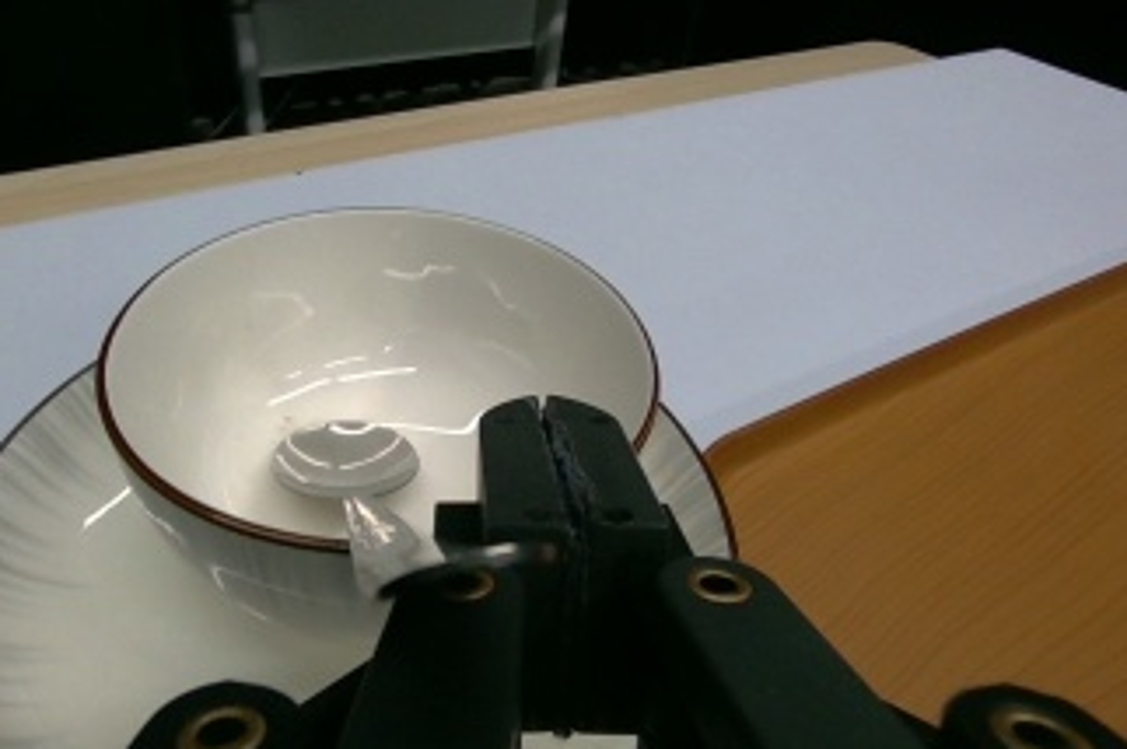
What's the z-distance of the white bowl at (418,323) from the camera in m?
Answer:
0.209
